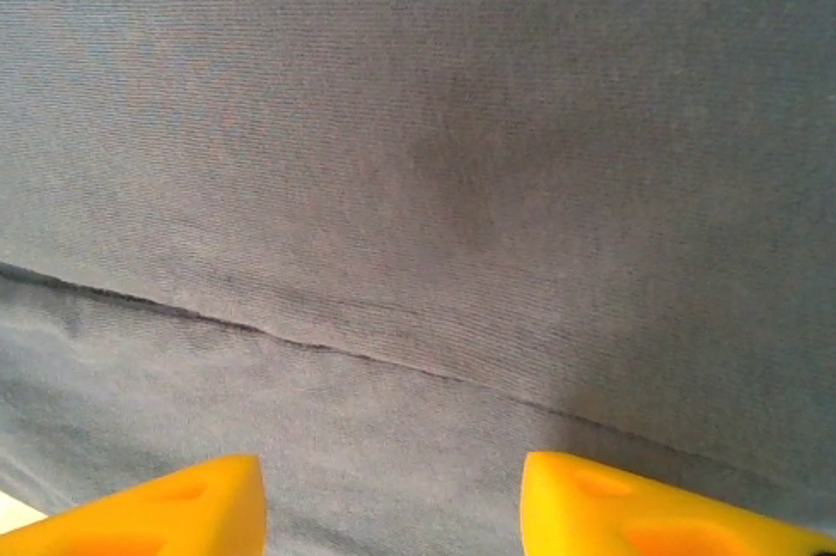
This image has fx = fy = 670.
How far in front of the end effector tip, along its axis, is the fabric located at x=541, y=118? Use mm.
13mm
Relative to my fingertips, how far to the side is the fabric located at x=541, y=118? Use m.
right: 0.018m
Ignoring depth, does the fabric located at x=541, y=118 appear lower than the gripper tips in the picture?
no
